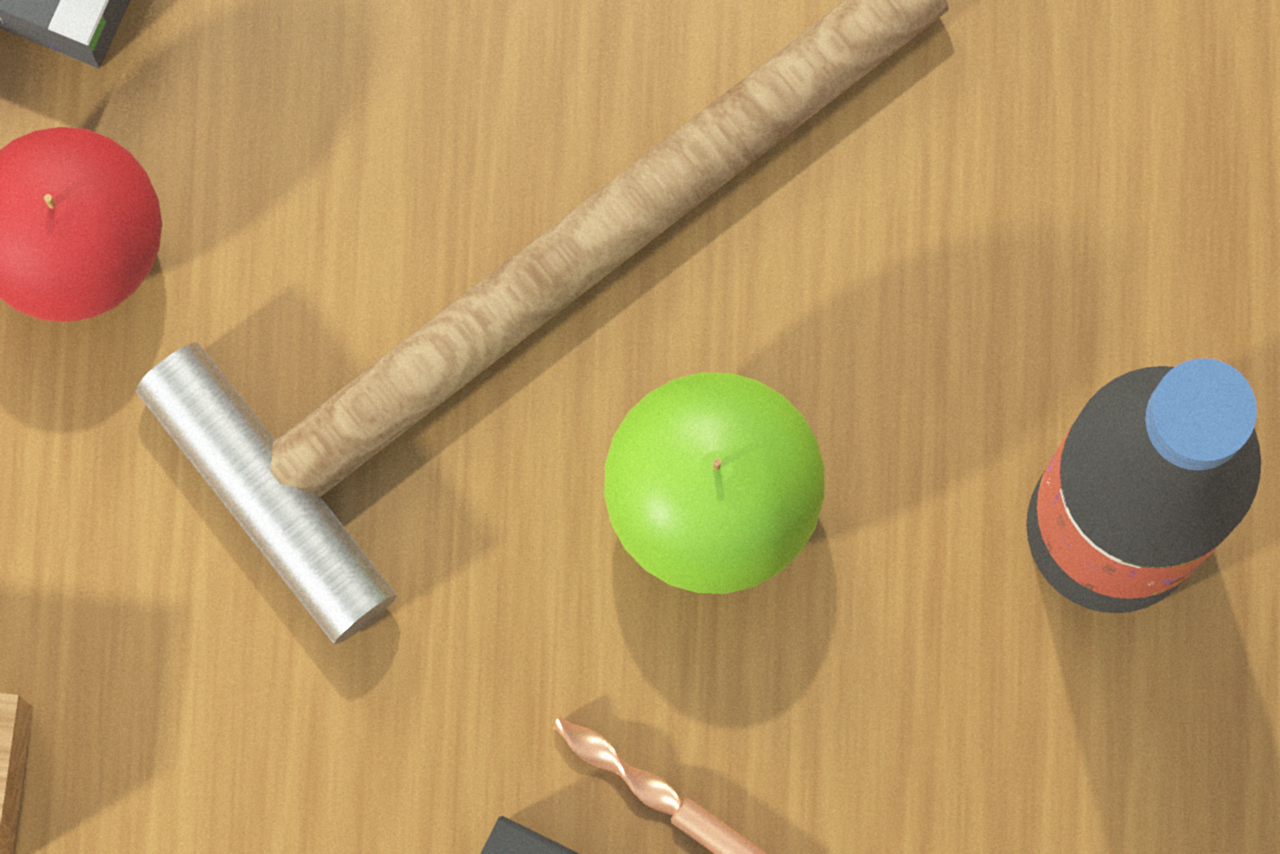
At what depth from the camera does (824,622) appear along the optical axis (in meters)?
1.46

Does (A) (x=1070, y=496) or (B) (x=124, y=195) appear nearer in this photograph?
(A) (x=1070, y=496)

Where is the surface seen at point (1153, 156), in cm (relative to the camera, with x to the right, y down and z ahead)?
(17.8, -9.4, 148.6)

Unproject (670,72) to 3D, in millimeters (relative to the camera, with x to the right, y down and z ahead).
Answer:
(11, -123, 1490)

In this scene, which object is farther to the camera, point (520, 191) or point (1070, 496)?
point (520, 191)

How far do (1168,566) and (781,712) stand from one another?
0.17 metres

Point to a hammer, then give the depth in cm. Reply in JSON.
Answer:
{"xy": [491, 319], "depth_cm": 144.9}

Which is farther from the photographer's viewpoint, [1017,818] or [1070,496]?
[1017,818]

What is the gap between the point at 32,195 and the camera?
4.659 feet

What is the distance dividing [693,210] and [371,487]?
147 mm

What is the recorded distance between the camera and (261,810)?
1.45 meters

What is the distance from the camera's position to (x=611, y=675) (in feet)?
4.77

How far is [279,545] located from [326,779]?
81 millimetres

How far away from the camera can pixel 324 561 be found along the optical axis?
1.43 meters

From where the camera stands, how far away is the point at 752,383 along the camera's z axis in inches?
55.96

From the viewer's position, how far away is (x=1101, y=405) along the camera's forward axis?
51.91 inches

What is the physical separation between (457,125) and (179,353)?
0.13 meters

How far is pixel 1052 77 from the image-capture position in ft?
4.89
